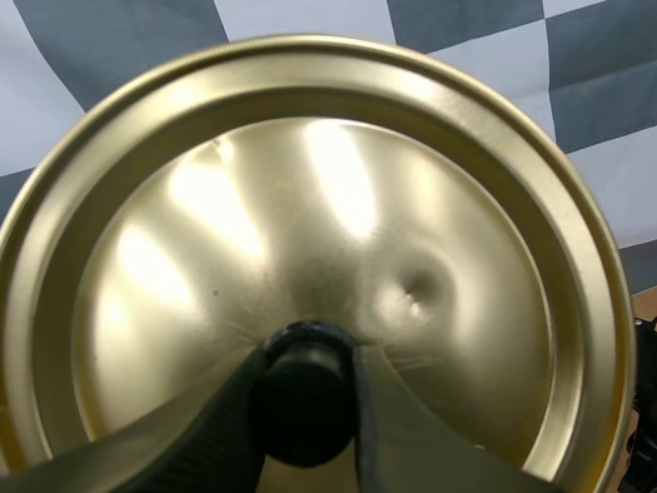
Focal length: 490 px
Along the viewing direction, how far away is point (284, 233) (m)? Approximately 0.148 m
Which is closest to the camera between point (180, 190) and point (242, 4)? Point (180, 190)
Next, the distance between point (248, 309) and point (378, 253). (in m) Approximately 0.043 m
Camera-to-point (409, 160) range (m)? Approximately 0.147 m
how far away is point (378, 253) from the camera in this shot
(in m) Approximately 0.146 m
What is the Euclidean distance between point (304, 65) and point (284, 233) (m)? Approximately 0.050 m
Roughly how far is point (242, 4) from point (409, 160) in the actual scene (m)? Approximately 0.375 m
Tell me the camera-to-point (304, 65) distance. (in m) Approximately 0.143 m
